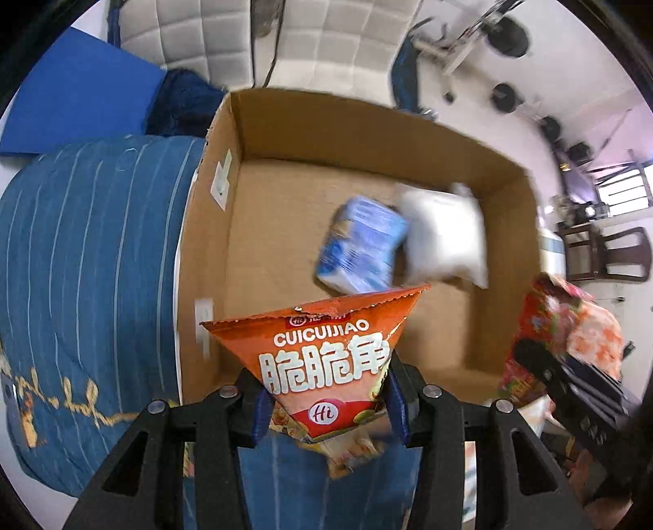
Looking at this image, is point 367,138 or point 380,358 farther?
point 367,138

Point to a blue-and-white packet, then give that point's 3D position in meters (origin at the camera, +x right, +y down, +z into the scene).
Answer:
(363, 245), at (0.034, -0.018, 0.234)

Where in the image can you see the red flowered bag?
(548, 339)

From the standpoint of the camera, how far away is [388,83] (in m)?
0.674

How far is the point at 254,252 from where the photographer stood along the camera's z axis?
25.0cm

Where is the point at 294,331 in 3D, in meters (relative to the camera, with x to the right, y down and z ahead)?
(-0.011, 0.024, 0.088)

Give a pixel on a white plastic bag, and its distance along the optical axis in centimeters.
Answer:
(445, 236), 23.0 centimeters

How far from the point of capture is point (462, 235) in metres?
0.237

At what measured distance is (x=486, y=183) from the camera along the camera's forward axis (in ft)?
0.809

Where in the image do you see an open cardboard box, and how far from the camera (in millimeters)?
(286, 130), 205 millimeters

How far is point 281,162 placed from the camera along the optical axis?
26.1cm

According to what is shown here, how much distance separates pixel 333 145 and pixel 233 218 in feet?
0.414

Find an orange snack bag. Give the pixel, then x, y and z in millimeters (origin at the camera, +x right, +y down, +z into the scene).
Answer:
(326, 355), at (0, 32, 86)

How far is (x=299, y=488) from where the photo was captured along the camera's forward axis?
9.15 inches

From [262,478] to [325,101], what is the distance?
0.412 meters

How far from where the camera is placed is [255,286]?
0.812 ft

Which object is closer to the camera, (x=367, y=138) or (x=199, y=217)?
(x=199, y=217)

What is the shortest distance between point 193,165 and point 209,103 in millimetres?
428

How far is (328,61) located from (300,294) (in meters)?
0.797

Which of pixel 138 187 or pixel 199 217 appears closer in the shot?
pixel 199 217

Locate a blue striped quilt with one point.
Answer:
[88, 264]

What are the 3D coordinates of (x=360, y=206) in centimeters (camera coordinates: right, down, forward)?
(3.3, -5.7, 23.9)

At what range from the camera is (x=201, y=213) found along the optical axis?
0.559 feet
